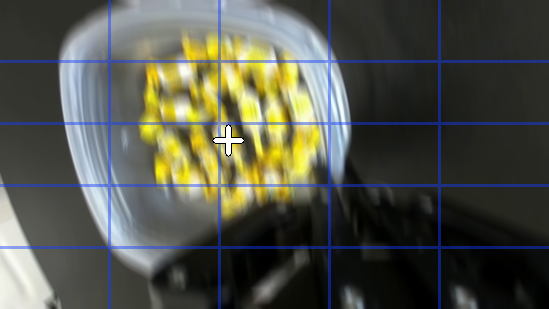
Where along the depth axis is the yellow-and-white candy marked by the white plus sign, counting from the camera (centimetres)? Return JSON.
{"result_cm": 20.2}
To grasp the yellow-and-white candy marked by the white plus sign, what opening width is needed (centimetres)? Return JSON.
{"result_cm": 1.7}
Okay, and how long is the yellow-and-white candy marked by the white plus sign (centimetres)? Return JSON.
{"result_cm": 2.5}
